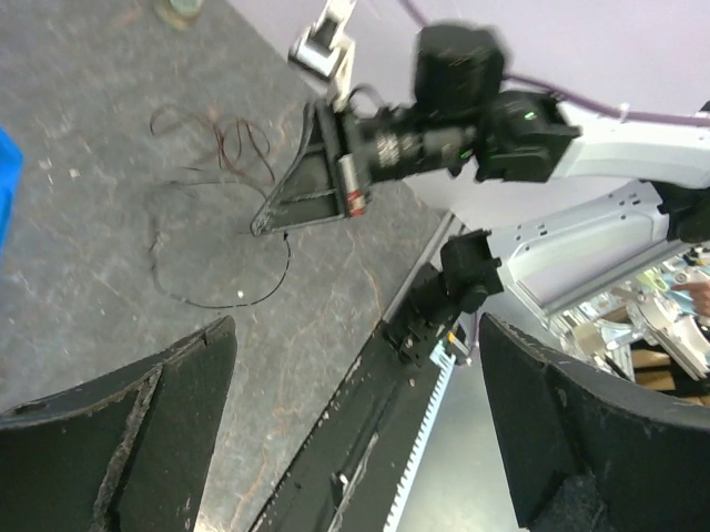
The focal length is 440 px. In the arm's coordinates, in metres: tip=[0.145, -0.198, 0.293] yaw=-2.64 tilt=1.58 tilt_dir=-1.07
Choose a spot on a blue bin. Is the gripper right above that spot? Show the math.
Blue bin: pixel (11, 155)
Where the gripper would land: (149, 495)
Gap right in the picture: about -0.180 m
Gap up in the picture: about 0.196 m
Picture right, in the arm's axes = (cos(yaw), sin(yaw)) = (cos(-2.64), sin(-2.64)) = (-0.877, -0.481)
Picture up, in the arm's axes = (-sin(yaw), cos(yaw)) = (0.481, -0.877)
Move = gap right * picture right + gap up * picture up = -0.180 * (-0.877, -0.481) + 0.196 * (0.481, -0.877) = (0.252, -0.085) m
New position = tip + move = (0.145, -0.198) + (0.252, -0.085) = (0.397, -0.283) m
Distance to move = sqrt(0.252^2 + (-0.085)^2) = 0.266 m
Lined up (within 0.02 m)? 0.266 >= 0.02, so no
